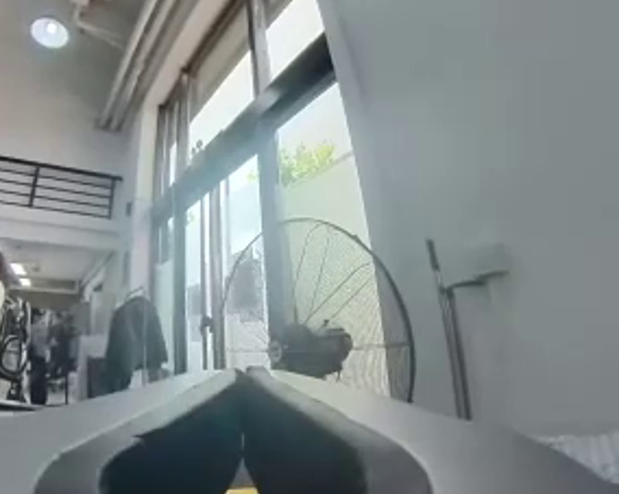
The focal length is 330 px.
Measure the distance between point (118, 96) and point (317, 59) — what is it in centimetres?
401.3

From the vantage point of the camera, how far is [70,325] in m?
4.035

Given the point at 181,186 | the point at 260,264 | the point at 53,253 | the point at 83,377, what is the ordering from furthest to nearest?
1. the point at 53,253
2. the point at 83,377
3. the point at 181,186
4. the point at 260,264

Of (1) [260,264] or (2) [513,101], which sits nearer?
(2) [513,101]

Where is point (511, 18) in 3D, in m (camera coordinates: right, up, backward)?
(0.665, 0.679, -0.839)

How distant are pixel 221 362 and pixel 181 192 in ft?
5.928

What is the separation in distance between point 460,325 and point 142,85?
4.989 meters

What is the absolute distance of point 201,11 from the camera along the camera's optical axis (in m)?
3.092

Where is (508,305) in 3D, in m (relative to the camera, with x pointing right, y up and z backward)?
(0.538, -0.164, -0.857)

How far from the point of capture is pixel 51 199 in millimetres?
3958

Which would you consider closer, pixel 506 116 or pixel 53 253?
pixel 506 116

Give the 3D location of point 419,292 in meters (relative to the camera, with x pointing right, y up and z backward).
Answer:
(0.347, -0.146, -1.048)

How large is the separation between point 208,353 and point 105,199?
342.6 cm

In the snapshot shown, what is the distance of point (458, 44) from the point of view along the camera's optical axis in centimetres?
97.5

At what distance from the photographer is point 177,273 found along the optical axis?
3.245 metres

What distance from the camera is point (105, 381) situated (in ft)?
10.555

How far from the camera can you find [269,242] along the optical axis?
218.5 cm

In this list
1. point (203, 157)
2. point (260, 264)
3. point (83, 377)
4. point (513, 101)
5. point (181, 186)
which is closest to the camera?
point (513, 101)

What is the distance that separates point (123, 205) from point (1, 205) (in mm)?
1856

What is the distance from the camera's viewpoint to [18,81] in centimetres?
360.0

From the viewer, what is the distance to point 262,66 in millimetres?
2410

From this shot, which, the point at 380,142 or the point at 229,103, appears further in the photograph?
the point at 229,103

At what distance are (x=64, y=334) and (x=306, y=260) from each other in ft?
13.924
